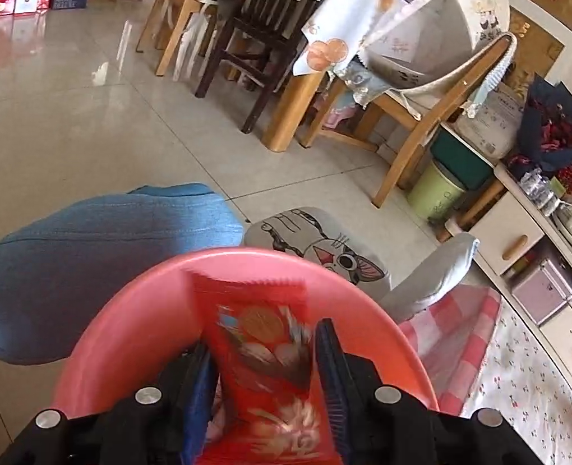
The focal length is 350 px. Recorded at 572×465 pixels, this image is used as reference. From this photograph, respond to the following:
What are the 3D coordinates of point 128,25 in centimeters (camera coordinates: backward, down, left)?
(-188.5, -144.7, 106.3)

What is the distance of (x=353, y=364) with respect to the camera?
9.2 centimetres

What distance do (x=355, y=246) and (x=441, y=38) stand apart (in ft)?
3.080

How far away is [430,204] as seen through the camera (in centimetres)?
150.4

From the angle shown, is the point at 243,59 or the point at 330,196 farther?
the point at 243,59

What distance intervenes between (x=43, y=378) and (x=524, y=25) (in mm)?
2167

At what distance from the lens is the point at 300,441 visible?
0.295ft

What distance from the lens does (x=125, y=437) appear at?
0.057m

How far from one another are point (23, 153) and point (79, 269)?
966mm

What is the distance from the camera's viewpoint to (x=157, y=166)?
41.16 inches

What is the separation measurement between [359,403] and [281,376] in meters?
0.029

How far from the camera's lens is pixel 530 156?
45.83 inches

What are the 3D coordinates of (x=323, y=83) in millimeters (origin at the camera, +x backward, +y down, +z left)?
(-1336, -619, -160)

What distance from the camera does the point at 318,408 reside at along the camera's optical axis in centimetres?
9.5

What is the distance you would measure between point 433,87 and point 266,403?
1.284m

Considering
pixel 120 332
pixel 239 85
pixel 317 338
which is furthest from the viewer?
pixel 239 85

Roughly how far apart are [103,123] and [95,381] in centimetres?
121.5

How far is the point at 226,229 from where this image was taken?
318 millimetres

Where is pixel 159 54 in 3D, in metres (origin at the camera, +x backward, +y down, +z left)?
(-1.613, -0.985, 0.678)

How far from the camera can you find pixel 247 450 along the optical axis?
3.39 inches

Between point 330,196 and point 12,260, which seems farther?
point 330,196

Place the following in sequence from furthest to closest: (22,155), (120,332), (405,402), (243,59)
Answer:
1. (243,59)
2. (22,155)
3. (120,332)
4. (405,402)

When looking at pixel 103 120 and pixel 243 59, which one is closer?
pixel 103 120
